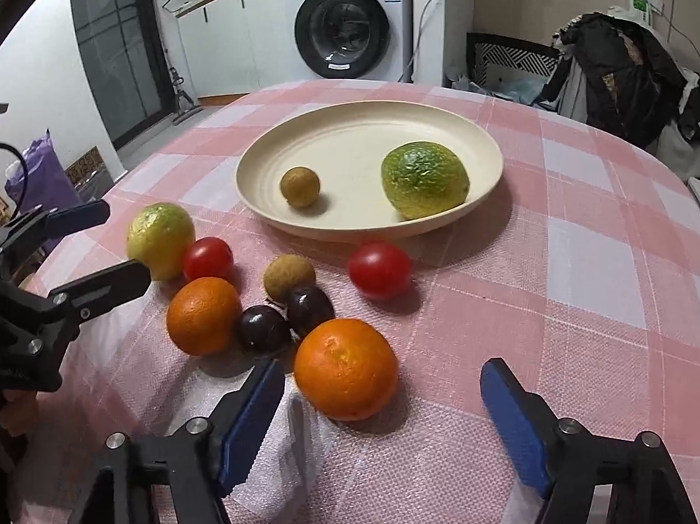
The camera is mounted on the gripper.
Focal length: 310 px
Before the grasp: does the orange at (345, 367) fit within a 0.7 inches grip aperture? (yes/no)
No.

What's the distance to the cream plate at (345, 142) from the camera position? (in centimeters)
26.7 centimeters.

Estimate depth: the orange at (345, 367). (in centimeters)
10.7 centimeters.

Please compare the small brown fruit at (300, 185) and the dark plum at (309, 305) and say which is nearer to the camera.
The dark plum.

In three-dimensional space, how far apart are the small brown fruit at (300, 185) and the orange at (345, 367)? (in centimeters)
12.7 centimeters.

